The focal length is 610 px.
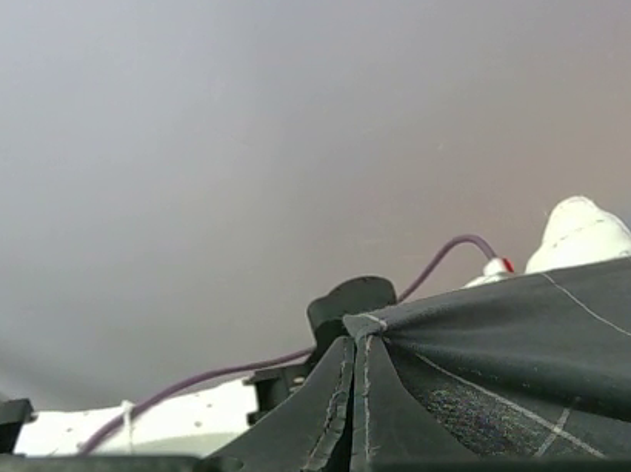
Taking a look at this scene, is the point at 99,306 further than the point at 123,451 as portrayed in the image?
Yes

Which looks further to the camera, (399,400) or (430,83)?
(430,83)

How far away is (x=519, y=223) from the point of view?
70.4 centimetres

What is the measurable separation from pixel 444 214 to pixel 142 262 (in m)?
0.35

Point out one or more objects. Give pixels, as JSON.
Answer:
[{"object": "pillowcase", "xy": [625, 357]}]

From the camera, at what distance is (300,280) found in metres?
0.74

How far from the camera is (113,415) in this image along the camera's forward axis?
49.1 cm

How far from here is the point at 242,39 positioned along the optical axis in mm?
595

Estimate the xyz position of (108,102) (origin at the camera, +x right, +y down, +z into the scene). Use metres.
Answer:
(-0.200, -0.130, 0.625)

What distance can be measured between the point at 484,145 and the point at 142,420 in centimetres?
43.5

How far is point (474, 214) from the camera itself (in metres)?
0.70

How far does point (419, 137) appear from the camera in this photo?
649 millimetres

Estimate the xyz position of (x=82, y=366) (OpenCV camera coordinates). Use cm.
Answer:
(-29.8, 16.9, 80.8)

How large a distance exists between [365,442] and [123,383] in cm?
80.5

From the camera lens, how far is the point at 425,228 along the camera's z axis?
0.71m

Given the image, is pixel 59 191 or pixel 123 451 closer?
pixel 123 451

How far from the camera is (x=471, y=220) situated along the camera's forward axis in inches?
27.68

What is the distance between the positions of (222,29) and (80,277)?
33.5cm
